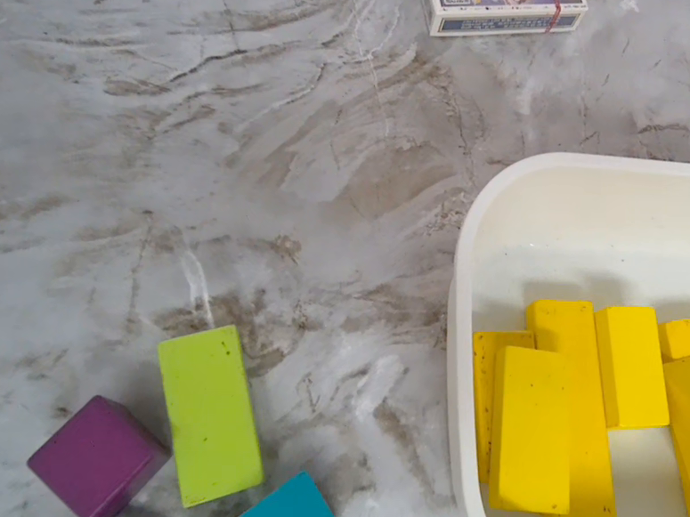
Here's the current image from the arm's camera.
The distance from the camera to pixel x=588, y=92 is 12 inches.
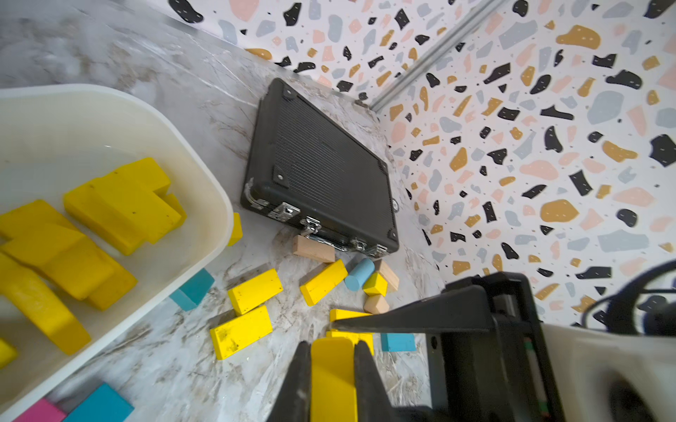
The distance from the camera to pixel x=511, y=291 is 5 inches.
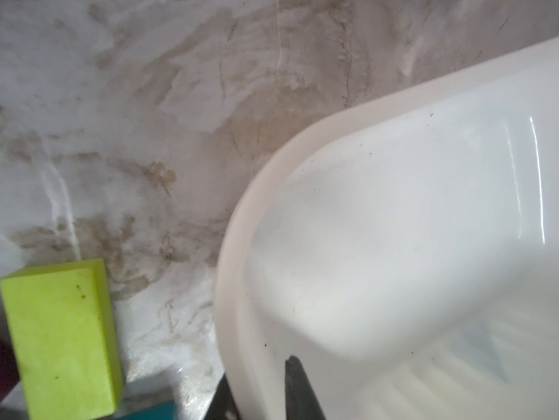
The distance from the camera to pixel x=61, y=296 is 4 inches.
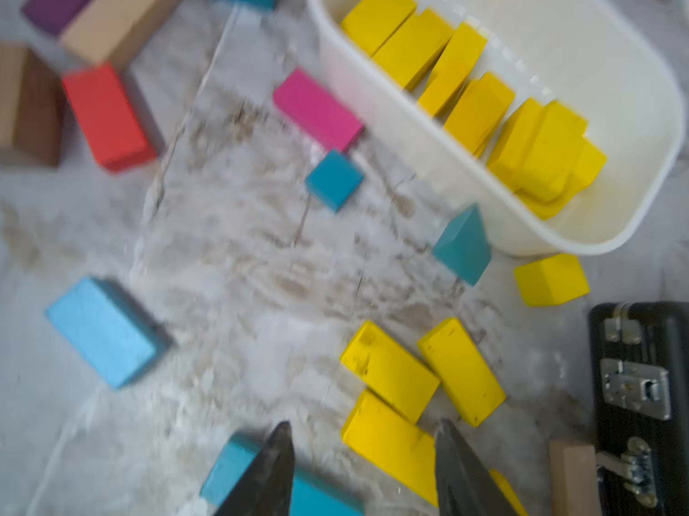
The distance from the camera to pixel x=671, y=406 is 6 inches.
